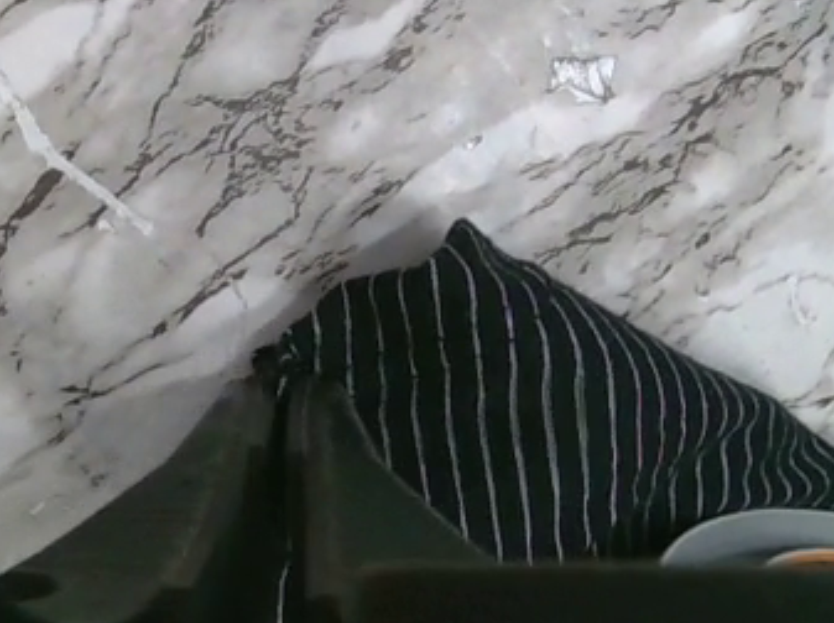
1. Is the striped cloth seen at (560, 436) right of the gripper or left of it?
right
